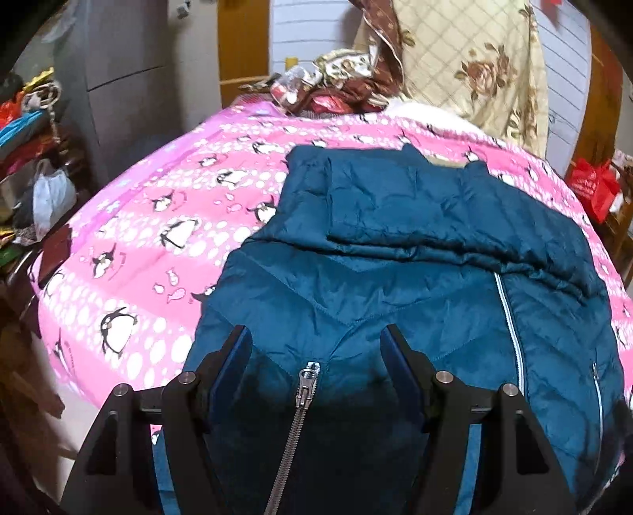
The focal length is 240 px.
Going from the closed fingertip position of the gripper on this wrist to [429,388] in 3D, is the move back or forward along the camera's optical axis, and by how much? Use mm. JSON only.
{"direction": "back", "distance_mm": 61}

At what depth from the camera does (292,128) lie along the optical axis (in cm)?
54.3

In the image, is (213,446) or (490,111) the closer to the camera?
(213,446)

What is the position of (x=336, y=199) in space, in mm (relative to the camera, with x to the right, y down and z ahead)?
(19, -67, 237)

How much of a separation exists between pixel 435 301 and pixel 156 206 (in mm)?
388

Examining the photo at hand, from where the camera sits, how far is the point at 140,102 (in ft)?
2.549

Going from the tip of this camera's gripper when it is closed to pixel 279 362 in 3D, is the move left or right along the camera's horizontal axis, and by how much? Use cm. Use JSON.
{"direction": "left", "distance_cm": 2.5}

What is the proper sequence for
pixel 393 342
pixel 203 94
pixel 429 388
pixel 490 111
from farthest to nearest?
1. pixel 203 94
2. pixel 490 111
3. pixel 393 342
4. pixel 429 388

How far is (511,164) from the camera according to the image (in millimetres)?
449

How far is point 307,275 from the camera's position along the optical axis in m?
0.204

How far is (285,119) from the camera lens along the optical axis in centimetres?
63.9

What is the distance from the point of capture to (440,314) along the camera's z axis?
176 mm

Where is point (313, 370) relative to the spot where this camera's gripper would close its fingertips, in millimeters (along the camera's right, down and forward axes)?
(-2, 35, 24)

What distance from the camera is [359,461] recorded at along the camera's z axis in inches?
4.28

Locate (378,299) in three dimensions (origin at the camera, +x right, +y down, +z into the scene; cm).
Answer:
(5.0, 2.6, 19.0)

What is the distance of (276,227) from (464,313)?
0.191 m

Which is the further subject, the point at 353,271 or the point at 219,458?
the point at 353,271

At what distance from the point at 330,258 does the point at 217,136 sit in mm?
525

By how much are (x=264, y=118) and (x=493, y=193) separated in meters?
0.679

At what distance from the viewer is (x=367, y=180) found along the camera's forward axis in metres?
0.261

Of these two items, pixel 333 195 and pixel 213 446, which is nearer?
pixel 213 446

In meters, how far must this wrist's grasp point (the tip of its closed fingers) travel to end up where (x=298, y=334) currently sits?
0.042

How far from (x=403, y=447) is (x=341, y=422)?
44 mm

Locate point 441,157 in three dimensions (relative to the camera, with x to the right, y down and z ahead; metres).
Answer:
(0.305, -0.267, 0.496)

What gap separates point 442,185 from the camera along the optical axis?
0.251 meters

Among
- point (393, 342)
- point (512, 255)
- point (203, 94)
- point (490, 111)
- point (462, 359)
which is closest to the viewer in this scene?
point (393, 342)

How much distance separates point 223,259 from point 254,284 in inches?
2.81
